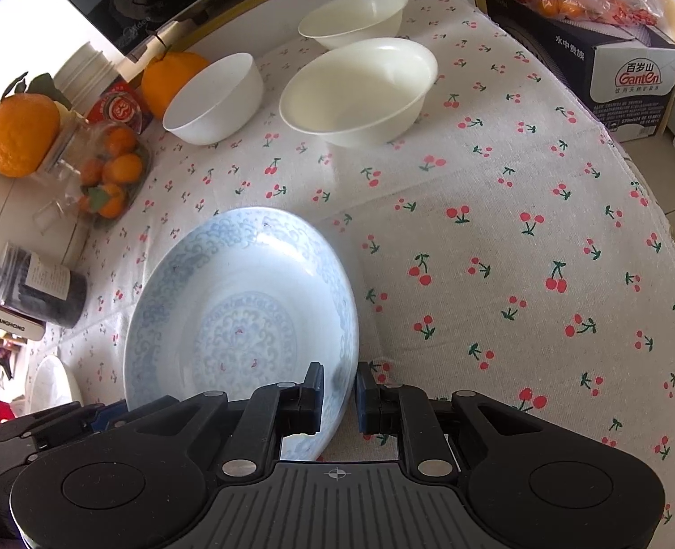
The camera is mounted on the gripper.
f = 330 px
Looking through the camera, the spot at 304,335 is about 18 centimetres away.
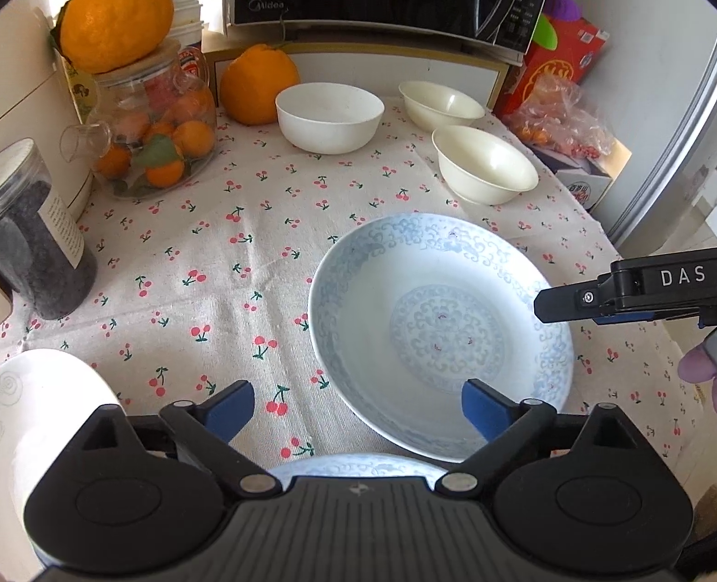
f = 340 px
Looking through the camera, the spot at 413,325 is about 22 centimetres away.
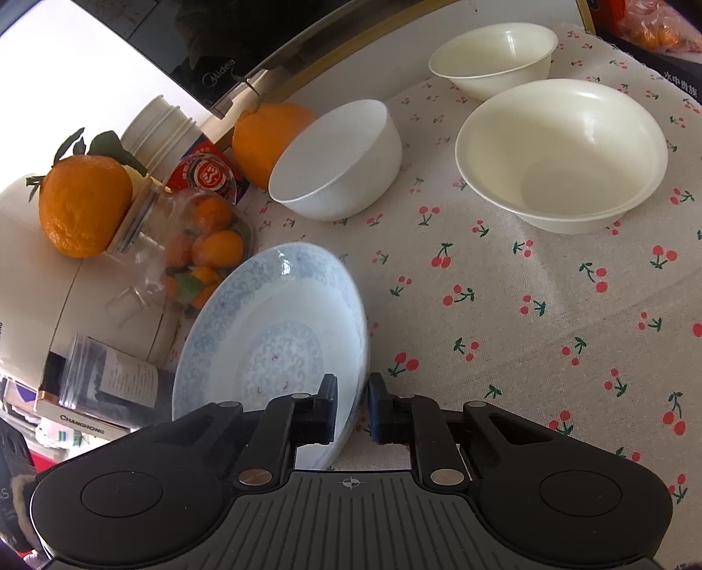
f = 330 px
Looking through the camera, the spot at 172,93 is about 27 centimetres away.
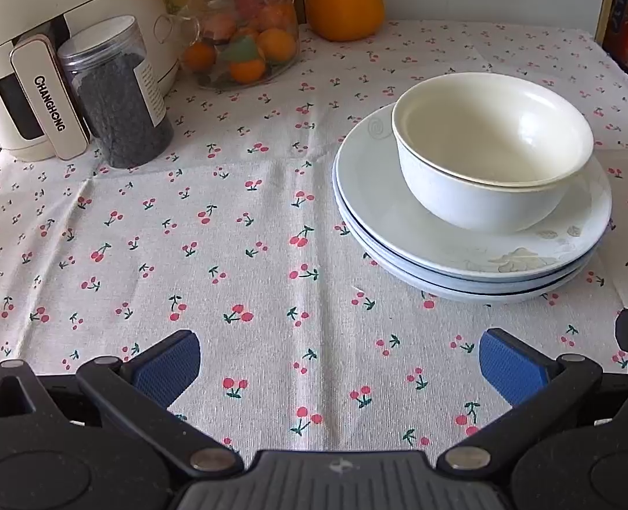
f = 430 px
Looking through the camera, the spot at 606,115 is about 35 centimetres away.
